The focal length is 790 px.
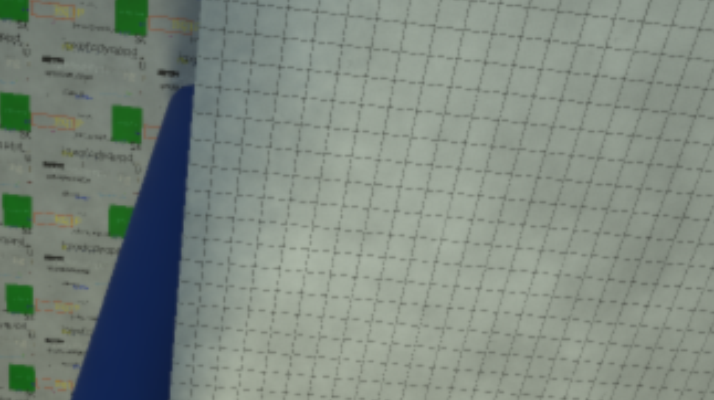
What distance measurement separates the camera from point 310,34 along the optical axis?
37.2cm

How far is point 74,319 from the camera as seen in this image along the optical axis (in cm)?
133.2

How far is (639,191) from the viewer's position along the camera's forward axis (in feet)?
1.402

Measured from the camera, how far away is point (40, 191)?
1.224 m

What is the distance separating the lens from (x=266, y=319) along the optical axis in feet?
1.435

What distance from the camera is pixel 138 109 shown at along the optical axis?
3.888 feet

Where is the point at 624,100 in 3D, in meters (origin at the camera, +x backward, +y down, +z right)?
(-0.404, -0.049, 0.131)

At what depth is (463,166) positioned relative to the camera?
0.410 metres

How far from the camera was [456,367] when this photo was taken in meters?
0.465

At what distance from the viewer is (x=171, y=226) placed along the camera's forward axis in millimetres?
762
